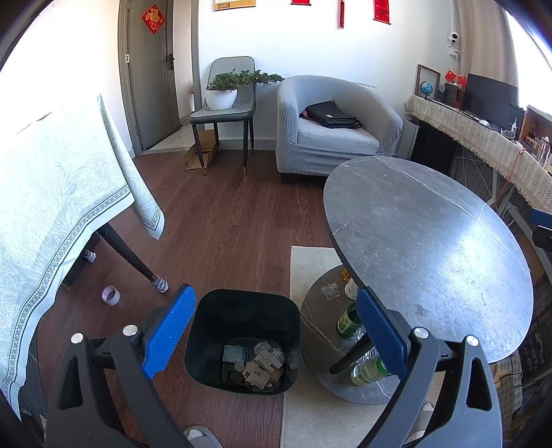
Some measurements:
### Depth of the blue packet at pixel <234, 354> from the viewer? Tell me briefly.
Its depth is about 21.8 in.

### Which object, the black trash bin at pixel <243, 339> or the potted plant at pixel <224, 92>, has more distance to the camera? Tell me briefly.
The farther one is the potted plant.

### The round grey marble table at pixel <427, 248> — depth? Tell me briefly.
Roughly 8.9 in from the viewpoint.

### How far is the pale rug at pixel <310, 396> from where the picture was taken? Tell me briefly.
18.6 in.

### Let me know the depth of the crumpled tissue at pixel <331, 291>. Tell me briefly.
It's 24.0 in away.

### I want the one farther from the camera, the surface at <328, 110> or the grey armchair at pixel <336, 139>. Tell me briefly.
My answer is the surface at <328, 110>.

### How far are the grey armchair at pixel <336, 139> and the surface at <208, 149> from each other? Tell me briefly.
Around 42.9 in.

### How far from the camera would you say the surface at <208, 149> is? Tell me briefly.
It's about 64.4 in away.

